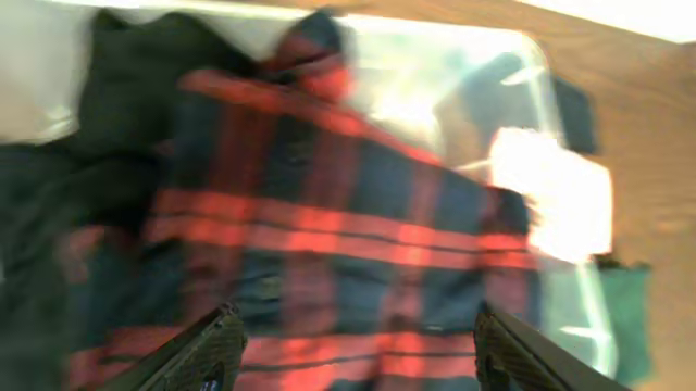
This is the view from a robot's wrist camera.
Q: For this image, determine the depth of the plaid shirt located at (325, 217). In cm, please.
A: I'd say 20.4 centimeters.
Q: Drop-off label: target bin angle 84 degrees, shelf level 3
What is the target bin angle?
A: 84 degrees
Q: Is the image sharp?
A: No, it's mostly blurry.
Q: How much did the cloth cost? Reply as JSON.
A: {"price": null, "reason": "The photo can't show what the cloth cost."}
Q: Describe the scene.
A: A clear plastic container sits on a brown wooden surface, holding red and dark blue plaid fabric. Darker cloth lies at the left, and two dark gripper fingers show at the bottom edge.
